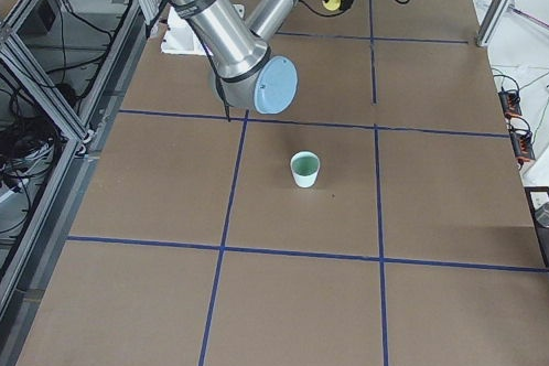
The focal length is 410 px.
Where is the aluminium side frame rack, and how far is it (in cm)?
(33, 86), 175.9 cm
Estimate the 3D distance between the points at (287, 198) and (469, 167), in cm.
52.5
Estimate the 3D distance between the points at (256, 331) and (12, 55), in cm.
146.2
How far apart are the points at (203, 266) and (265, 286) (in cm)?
16.1
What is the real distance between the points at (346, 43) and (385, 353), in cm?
97.8
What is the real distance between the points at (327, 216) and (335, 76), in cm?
49.8
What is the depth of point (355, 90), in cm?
131.6
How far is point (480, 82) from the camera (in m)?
1.344
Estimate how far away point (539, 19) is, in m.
1.676
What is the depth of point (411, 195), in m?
1.107
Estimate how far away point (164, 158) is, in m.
1.172
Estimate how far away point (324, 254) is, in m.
1.011
